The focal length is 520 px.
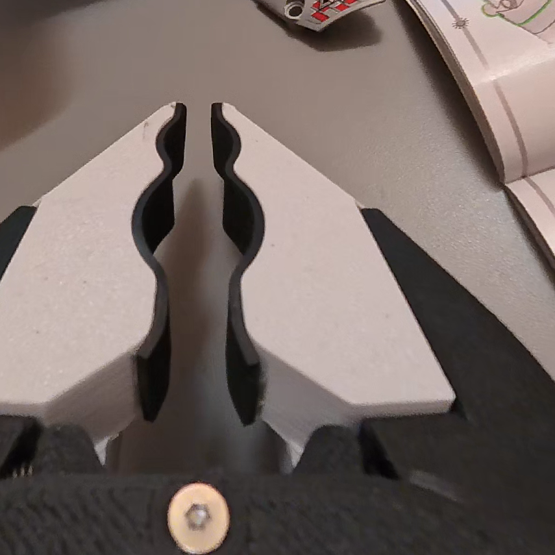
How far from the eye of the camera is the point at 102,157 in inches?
3.94

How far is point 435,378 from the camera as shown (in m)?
0.075

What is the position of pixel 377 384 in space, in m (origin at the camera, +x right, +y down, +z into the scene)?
(0.012, 0.012, 0.073)

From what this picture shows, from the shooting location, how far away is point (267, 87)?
0.173 metres

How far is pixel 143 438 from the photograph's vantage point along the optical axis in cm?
16.0

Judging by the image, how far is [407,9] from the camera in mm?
167

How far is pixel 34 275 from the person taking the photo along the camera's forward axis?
7.8 centimetres

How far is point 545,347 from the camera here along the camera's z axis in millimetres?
142

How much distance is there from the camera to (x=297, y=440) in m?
0.082

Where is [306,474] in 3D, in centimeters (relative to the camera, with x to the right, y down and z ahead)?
(0.2, 2.0, 6.4)

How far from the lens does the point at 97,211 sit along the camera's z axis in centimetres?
8.9
